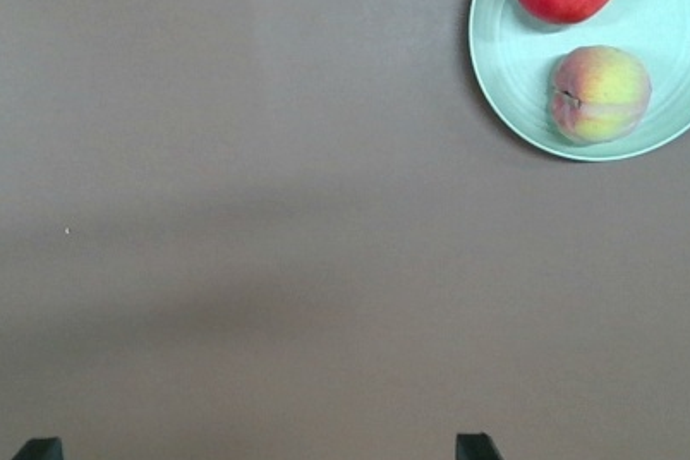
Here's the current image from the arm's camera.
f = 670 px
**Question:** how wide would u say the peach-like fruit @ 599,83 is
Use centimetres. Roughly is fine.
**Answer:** 7 centimeters

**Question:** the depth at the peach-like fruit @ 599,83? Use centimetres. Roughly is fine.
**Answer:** 52 centimeters

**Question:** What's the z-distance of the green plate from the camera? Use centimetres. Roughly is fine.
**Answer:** 56 centimeters

